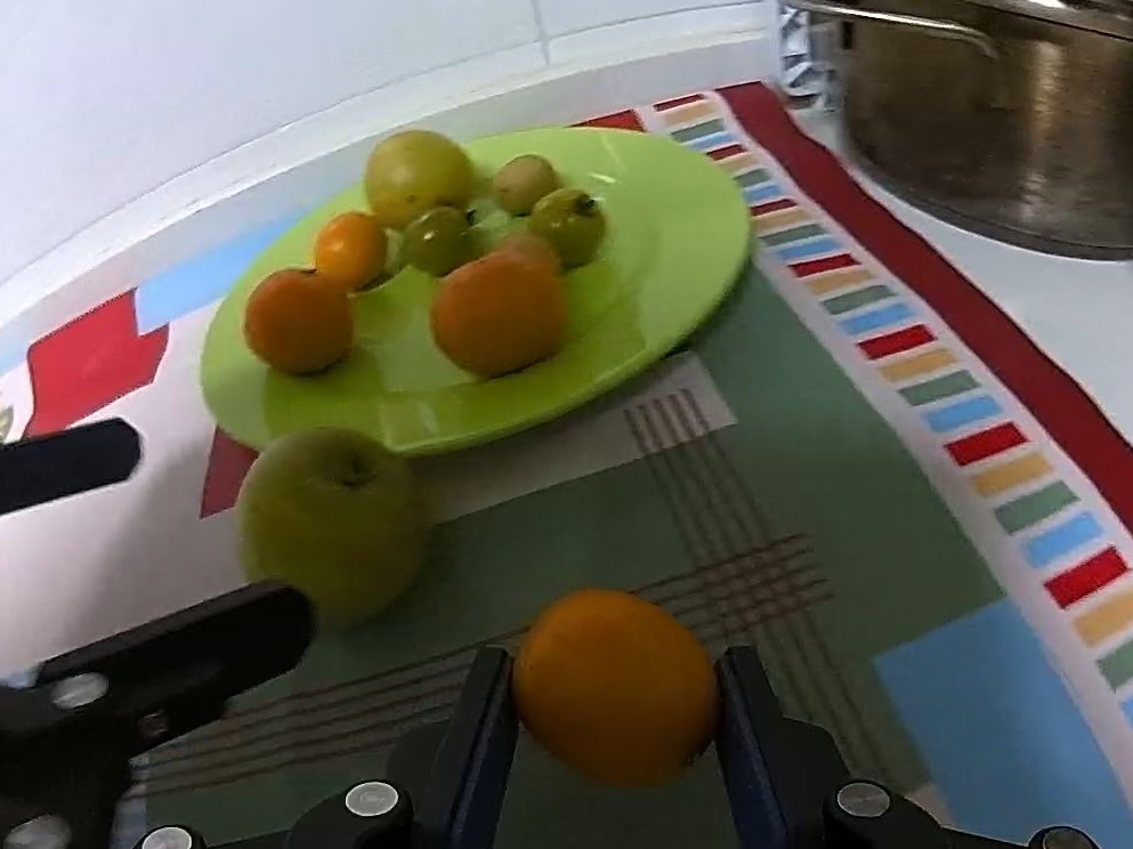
### Depth reading at the green plate? (in inches) Tell me briefly.
That's 9.5 inches.

### Depth reading at the steel pot? (in inches) Tell me briefly.
That's 7.6 inches.

### Depth reading at the small orange seen at <614, 688>? (in inches) Tell me briefly.
That's 4.2 inches.

### Depth reading at the apple seen at <329, 508>? (in inches) Tell me briefly.
That's 5.8 inches.

### Check whether the width of the small orange seen at <614, 688> is under 3 inches.
Yep.

### What's the spatial distance between the apple seen at <329, 508> and the green plate seen at <677, 245>? (in inches) Tell me briefly.
6.1 inches or so.

